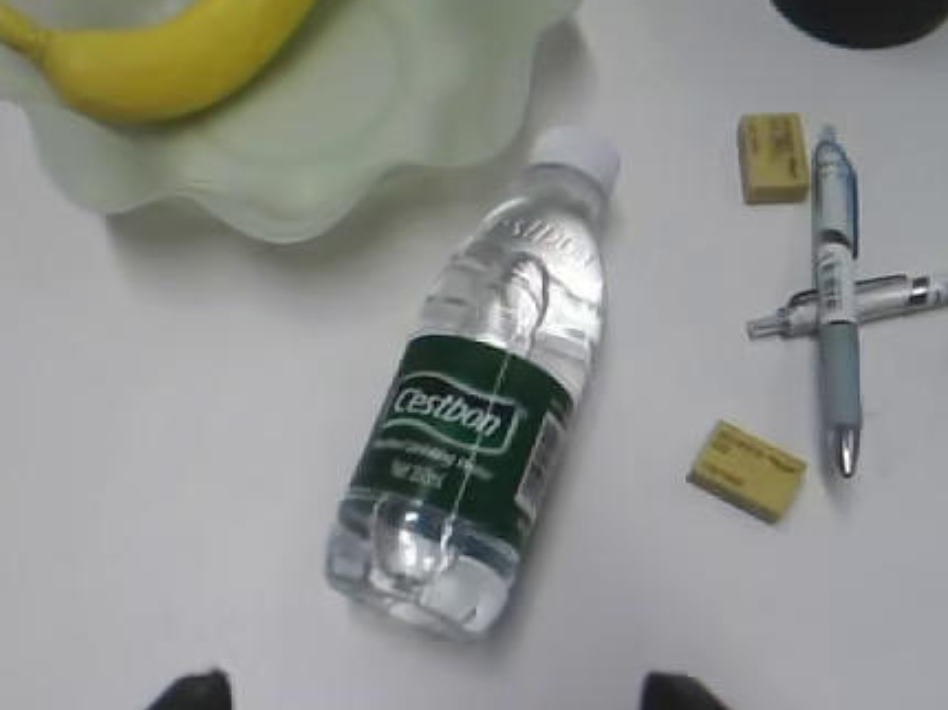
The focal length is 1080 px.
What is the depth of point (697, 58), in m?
0.429
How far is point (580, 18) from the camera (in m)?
0.441
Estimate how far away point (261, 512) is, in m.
0.378
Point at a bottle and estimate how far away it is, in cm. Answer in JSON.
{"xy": [472, 413], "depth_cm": 32.4}
